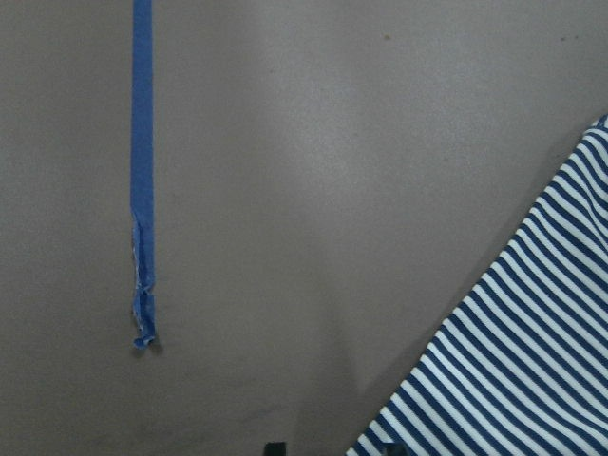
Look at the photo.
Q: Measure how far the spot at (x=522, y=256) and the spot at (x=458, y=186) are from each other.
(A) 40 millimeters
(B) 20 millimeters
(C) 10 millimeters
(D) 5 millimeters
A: (A)
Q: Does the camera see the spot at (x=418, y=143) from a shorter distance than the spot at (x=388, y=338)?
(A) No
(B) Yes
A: (A)
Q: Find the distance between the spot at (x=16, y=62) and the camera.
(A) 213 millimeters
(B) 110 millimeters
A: (A)
